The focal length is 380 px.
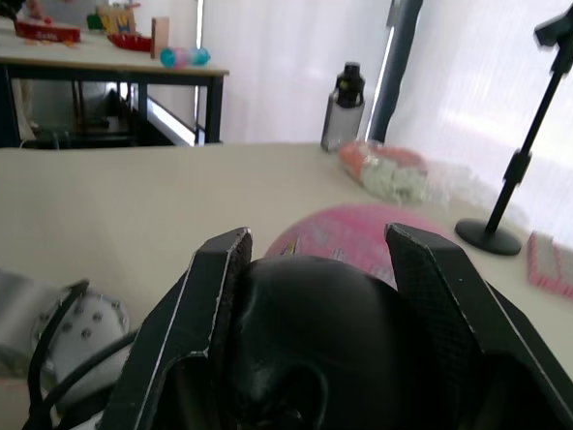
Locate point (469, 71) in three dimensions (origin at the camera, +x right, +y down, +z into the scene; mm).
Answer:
(438, -343, 885)

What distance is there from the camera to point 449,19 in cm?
91.4

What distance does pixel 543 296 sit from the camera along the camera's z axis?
51.5 cm

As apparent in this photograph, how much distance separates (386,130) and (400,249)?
1.093 meters

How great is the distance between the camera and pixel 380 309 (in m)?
0.072

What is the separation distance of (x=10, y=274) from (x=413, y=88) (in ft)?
3.341

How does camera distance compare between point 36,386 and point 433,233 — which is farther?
point 36,386

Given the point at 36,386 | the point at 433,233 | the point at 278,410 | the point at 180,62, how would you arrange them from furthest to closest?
the point at 180,62 → the point at 36,386 → the point at 433,233 → the point at 278,410

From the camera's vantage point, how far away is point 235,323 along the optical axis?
6.6 cm

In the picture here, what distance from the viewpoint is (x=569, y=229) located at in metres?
0.741

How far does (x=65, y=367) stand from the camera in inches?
8.87

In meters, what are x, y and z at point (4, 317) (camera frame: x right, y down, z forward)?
(-0.187, 0.068, 0.241)

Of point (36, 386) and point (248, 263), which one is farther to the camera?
point (36, 386)

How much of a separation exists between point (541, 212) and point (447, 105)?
0.343 metres

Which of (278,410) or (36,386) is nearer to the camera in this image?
(278,410)

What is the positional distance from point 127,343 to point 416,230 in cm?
19.1

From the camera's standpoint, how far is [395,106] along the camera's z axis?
1083mm

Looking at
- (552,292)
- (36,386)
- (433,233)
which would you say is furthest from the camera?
(552,292)

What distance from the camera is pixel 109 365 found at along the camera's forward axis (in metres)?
0.231

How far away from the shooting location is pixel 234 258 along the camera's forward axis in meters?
0.076

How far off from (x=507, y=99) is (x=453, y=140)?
6.08 inches

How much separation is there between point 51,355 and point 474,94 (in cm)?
95.9

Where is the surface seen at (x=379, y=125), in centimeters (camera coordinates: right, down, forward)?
(27.6, -26.4, 110.6)
